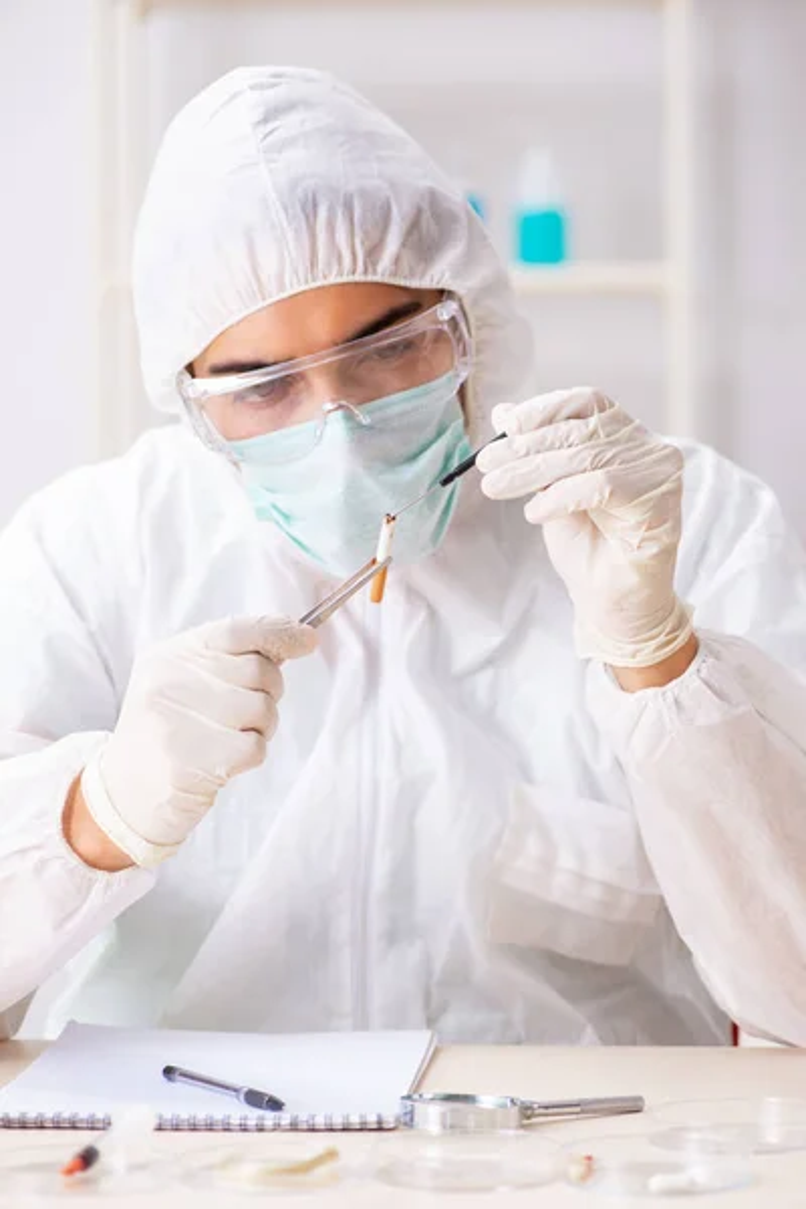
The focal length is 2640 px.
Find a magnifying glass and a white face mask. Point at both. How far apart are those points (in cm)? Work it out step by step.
Magnifying glass: pixel (500, 1111), depth ≈ 123.1 cm
White face mask: pixel (361, 476), depth ≈ 152.9 cm
Difference in the image plane ≈ 31.8 cm
Depth difference = 152.9 - 123.1 = 29.8 cm
Distance = sqrt(difference in the image plane^2 + depth difference^2) = sqrt(31.8^2 + 29.8^2) = 43.6 cm
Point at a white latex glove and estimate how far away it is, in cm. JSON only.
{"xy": [599, 516], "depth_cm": 144.2}
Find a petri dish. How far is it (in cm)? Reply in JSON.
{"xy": [647, 1169], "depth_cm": 117.3}
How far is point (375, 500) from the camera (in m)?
1.54
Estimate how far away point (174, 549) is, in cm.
165.6
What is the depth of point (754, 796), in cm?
142.6
